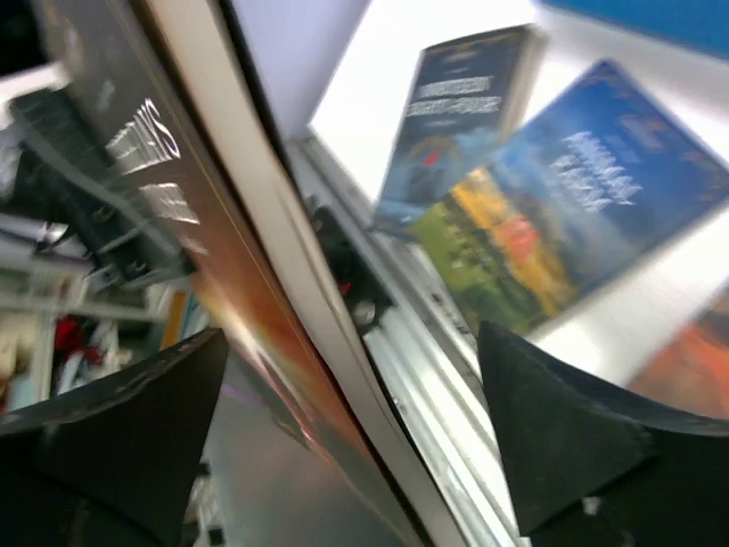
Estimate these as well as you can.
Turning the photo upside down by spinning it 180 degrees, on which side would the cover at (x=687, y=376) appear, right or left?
left
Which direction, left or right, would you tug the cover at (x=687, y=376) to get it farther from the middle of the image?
right
